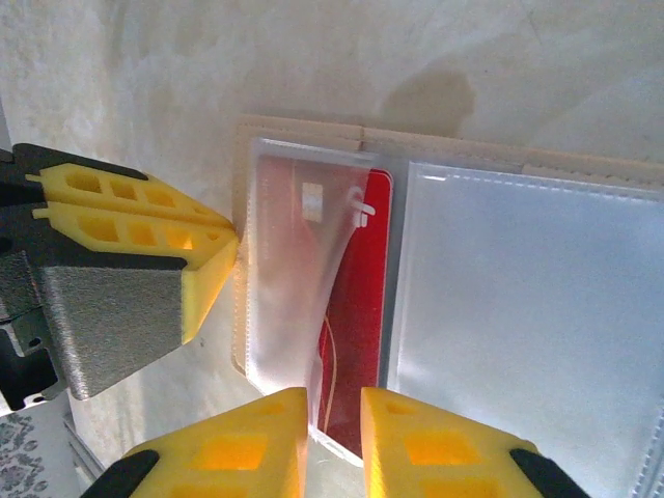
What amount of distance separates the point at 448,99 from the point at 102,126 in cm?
23.4

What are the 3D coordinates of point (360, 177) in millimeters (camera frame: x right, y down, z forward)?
(8, -20, 109)

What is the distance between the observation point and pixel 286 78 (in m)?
0.130

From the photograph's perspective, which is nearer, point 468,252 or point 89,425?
point 468,252

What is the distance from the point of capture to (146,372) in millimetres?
281

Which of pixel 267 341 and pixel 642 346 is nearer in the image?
pixel 642 346

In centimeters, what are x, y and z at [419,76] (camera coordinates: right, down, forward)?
(2.1, -4.3, 9.9)

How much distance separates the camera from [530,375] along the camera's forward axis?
0.093 meters

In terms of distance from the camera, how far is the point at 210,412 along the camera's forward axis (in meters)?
0.221

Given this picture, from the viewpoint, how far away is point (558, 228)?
84mm

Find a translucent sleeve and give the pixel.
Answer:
[285,270]

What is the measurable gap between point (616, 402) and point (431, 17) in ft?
0.303

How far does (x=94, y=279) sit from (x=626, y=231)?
119 mm

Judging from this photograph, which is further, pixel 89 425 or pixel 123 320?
pixel 89 425

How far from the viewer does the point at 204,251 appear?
132 millimetres

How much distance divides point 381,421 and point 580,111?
7.0cm

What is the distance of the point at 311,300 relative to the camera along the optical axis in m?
0.128

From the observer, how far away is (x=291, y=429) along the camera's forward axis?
71 mm
